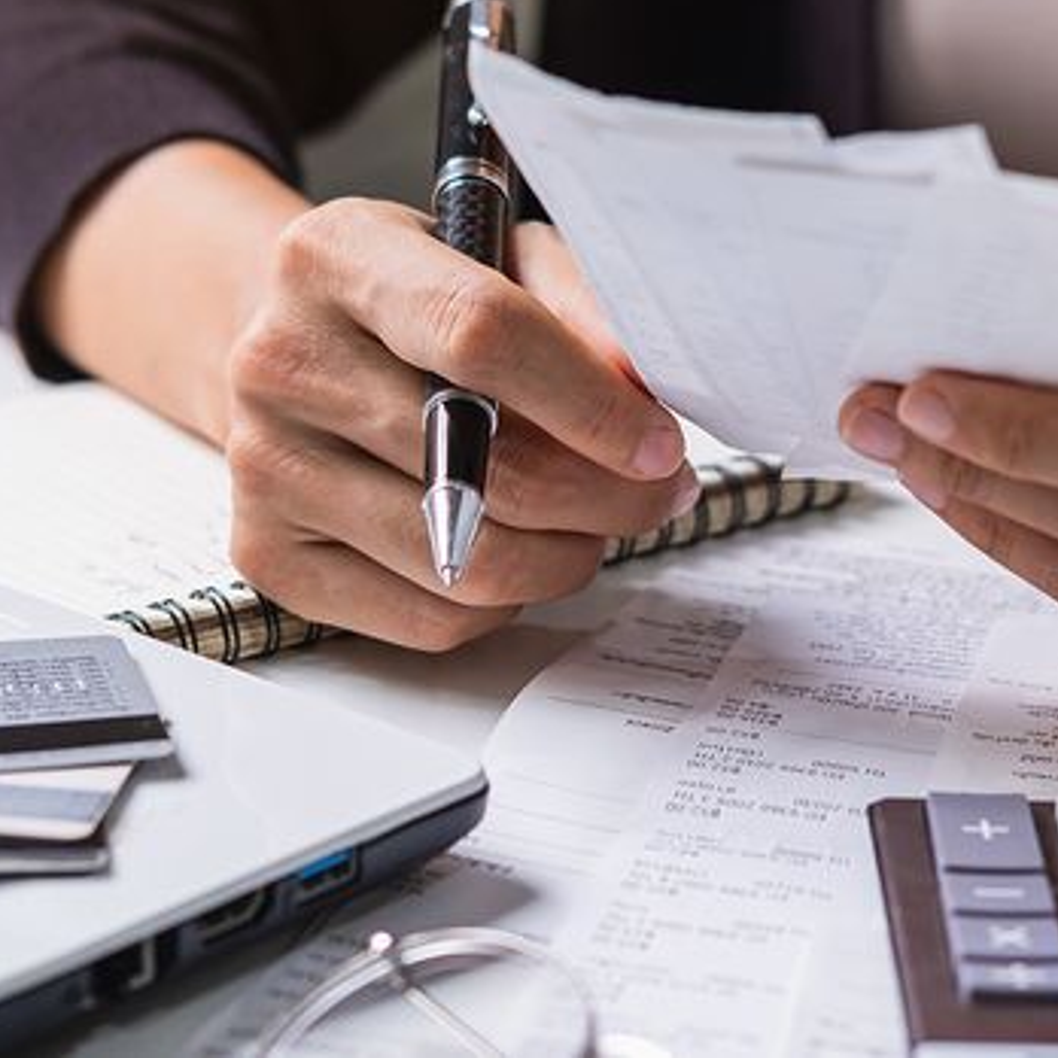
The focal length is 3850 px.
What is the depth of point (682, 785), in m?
0.821
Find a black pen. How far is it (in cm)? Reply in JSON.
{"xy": [478, 241], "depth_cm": 88.8}
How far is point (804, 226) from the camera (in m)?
0.752
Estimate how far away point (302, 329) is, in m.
0.871
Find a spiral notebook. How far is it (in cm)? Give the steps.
Location: (278, 627)
Endpoints: (107, 615), (849, 487)
Apparent size = √((849 − 107)² + (615 − 487)²) = 753 px
True size ≈ 17.2 cm
Depth = focal length × true size ÷ apparent size = 3850 × 17.2 ÷ 753 = 87.9 cm
